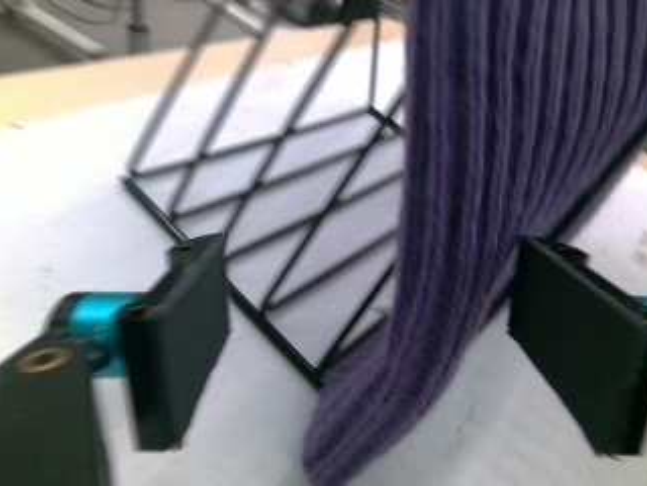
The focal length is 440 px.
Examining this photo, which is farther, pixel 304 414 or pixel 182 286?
pixel 304 414

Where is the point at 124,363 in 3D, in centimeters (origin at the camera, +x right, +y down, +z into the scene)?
(-3.3, 2.0, 7.2)

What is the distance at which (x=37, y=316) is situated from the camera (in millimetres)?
152

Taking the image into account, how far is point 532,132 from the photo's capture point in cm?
8.5

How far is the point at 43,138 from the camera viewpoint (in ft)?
0.71

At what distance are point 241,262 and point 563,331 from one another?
5.40 inches

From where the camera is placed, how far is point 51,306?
156 mm

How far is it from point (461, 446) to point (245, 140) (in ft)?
0.64

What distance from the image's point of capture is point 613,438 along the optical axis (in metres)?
0.07

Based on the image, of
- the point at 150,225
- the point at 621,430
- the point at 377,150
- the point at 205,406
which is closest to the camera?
the point at 621,430

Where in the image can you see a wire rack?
(288, 193)

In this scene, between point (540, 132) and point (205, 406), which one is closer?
point (540, 132)

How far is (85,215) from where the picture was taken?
188mm

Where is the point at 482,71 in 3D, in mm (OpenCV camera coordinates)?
(28, -30, 76)

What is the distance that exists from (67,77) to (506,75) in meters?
0.30

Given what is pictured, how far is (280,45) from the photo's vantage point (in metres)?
0.42

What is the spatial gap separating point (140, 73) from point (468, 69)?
29.7cm

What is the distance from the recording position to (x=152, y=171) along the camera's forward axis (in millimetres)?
213
